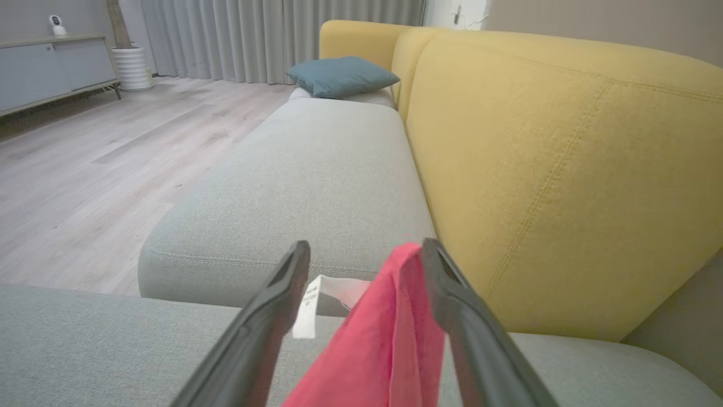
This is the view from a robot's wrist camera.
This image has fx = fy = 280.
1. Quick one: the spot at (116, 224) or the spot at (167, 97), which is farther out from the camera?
The spot at (167, 97)
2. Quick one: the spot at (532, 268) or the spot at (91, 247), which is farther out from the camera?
The spot at (91, 247)
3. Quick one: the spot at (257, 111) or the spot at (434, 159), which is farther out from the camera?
The spot at (257, 111)
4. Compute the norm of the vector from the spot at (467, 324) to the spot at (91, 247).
~126.5 cm
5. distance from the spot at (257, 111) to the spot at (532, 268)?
~244.7 cm
